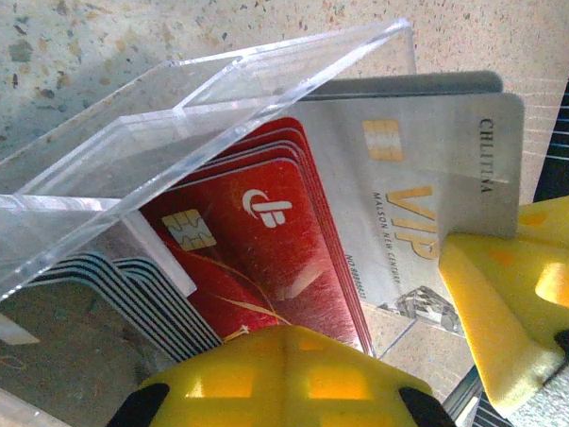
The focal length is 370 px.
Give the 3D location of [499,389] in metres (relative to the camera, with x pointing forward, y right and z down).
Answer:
(0.080, 0.047, 0.038)

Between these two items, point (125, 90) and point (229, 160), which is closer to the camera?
point (229, 160)

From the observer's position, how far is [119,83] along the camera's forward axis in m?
0.10

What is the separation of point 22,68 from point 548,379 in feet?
0.42

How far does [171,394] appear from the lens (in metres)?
0.06

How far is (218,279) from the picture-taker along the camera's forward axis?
88 millimetres

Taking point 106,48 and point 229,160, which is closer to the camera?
point 229,160

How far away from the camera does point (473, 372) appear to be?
582 millimetres

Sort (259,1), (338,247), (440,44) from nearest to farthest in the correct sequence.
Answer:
(338,247) < (259,1) < (440,44)

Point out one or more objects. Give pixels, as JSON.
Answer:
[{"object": "silver VIP card", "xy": [419, 201]}, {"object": "clear plastic box", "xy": [164, 145]}]

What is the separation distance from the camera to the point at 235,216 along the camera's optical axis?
75 millimetres

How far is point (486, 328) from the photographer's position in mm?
82

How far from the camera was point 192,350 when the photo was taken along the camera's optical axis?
0.08 meters

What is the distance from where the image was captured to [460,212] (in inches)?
3.52

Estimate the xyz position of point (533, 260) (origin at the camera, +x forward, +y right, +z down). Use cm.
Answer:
(7.9, 5.3, 1.0)

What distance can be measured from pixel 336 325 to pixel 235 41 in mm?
95

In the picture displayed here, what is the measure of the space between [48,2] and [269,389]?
0.10 m

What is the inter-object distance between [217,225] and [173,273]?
0.61 inches
